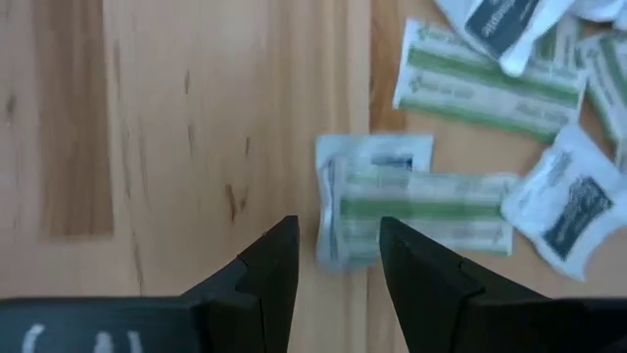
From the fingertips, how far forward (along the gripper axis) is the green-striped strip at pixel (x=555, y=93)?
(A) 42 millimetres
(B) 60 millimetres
(A) 42 millimetres
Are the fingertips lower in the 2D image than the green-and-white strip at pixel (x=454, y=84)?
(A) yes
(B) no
(A) yes
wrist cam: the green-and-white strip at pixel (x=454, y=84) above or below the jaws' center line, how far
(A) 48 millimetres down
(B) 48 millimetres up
(B) 48 millimetres up
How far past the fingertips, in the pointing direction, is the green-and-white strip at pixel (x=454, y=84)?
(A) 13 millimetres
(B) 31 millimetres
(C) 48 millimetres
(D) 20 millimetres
(B) 31 millimetres
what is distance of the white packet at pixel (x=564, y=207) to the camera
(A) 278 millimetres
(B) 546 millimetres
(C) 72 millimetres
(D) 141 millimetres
(D) 141 millimetres
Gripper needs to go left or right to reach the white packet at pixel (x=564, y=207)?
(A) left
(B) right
(B) right
